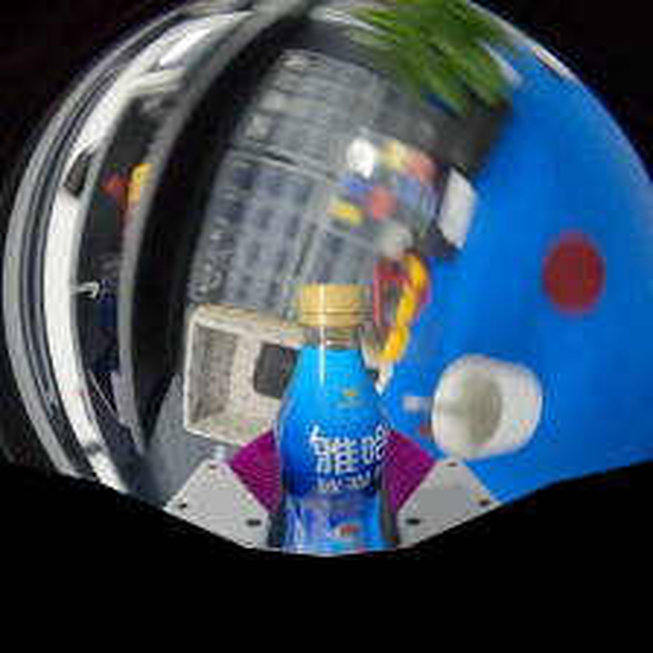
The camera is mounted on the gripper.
Depth difference? the white cup near <488, 409> vs. the blue bottle near <333, 438>. Roughly is fine. Tell me briefly. That's about 10 centimeters.
Where along the depth axis is the point at <179, 351>, counting from the camera? Roughly is fine. Tell me briefly. I'd estimate 61 centimeters.
What's the camera's distance to the point at <292, 185>? Roughly is fine. Tell me briefly. 38 centimeters from the camera.
distance camera the point at <464, 307>
Roughly is fine. Tell me briefly. That's 31 centimeters.
Check: the point at <135, 275> nearer than 60 centimeters to camera? (yes/no) yes
Let me know the depth of the point at <190, 424>. Roughly is fine. Tell me briefly. Close to 42 centimeters.
